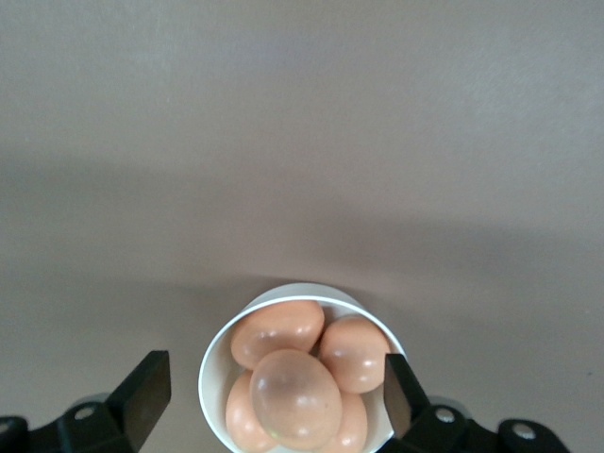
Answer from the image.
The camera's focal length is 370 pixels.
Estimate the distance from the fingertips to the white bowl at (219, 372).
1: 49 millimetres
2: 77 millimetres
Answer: 2
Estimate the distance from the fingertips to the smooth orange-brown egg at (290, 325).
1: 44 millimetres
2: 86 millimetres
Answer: 1
